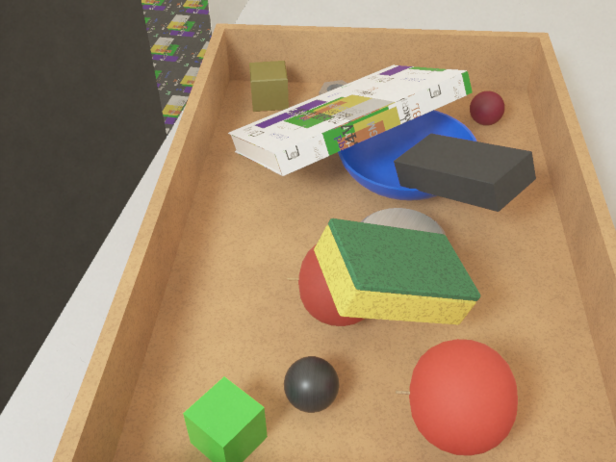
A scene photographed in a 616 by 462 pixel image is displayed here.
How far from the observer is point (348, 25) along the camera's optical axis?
1.003m

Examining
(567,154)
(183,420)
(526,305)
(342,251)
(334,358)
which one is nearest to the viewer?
(342,251)

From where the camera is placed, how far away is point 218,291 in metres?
0.634

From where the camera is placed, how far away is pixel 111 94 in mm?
1363

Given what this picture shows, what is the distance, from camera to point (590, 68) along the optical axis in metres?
0.909

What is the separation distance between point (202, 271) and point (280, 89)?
276mm

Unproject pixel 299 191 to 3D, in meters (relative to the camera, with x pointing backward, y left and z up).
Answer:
(-0.734, 0.009, 0.042)

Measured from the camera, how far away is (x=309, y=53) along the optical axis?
2.819 feet

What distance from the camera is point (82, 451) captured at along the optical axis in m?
0.454

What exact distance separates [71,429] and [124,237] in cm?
27.0

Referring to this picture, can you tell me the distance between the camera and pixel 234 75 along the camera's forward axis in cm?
89.0

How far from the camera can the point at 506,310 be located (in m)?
0.613

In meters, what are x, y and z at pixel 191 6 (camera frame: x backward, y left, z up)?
(-2.878, 0.485, 0.931)

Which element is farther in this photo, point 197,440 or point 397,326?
point 397,326

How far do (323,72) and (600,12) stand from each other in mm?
451

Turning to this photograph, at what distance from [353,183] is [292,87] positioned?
0.203 meters

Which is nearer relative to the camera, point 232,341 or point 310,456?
point 310,456
